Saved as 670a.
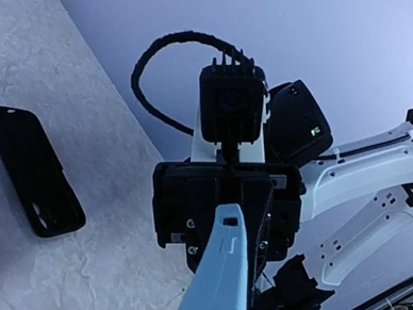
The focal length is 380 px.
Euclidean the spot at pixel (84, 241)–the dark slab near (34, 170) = 9 centimeters.
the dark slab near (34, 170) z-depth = 37 centimeters.
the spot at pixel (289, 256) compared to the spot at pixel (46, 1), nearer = The spot at pixel (46, 1).
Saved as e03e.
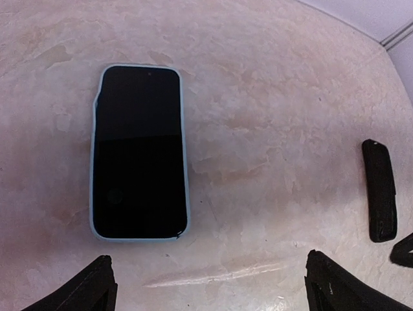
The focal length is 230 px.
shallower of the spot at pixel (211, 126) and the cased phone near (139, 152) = The cased phone near (139, 152).
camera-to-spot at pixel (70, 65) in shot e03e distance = 18 centimeters.
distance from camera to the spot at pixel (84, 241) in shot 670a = 38 centimeters.
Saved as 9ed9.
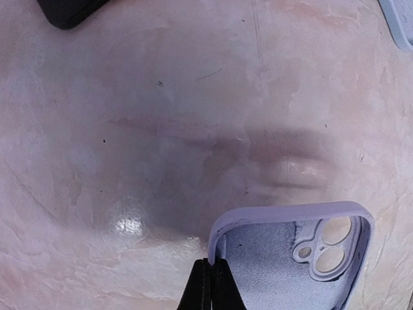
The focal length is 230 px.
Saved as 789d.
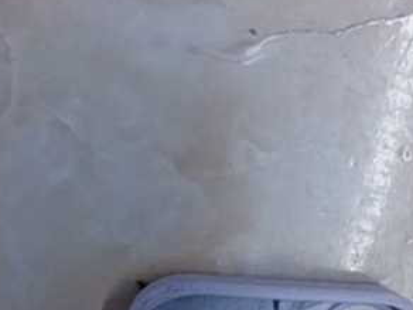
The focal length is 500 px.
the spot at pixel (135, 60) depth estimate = 12 centimeters.
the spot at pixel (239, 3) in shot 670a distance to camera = 72 centimeters.
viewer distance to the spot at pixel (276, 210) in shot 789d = 12 centimeters.
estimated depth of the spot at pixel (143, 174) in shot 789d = 12 centimeters.
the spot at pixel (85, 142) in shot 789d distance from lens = 11 centimeters.
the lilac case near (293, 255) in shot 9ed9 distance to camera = 9 centimeters.
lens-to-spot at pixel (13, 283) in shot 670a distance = 27 centimeters.
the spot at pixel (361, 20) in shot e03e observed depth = 44 centimeters.
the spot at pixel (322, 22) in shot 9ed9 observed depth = 10 centimeters.
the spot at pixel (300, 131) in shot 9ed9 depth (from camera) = 11 centimeters.
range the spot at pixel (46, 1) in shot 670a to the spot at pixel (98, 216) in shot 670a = 47 centimeters.
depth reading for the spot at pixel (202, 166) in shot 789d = 12 centimeters.
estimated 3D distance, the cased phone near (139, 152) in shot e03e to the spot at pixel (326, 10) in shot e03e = 54 centimeters.
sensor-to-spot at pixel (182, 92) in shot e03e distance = 21 centimeters.
